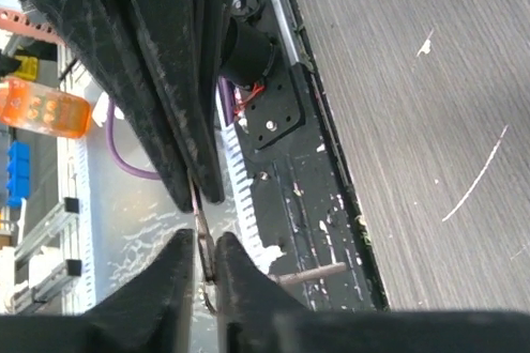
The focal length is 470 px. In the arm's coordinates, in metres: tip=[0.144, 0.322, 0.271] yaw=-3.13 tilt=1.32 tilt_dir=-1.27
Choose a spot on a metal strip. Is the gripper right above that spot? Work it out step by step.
Metal strip: pixel (196, 208)
Where the gripper would land: (489, 287)
Error right in the picture ≈ 0.001 m
Error up in the picture ≈ 0.009 m
Picture right, in the arm's axes = (cos(yaw), sin(yaw)) = (cos(-3.13), sin(-3.13)) = (-1.000, -0.012)
Picture up, in the arm's axes = (-sin(yaw), cos(yaw)) = (0.012, -1.000)
Move = error right × picture right + error up × picture up = 0.001 × (-1.000, -0.012) + 0.009 × (0.012, -1.000) = (-0.001, -0.009) m
Target = tip + move = (0.144, 0.322) + (-0.001, -0.009) = (0.143, 0.313) m
Distance to move = √((-0.001)² + (-0.009)²) = 0.009 m
Lined up (within 0.02 m)? 0.009 < 0.02, so yes
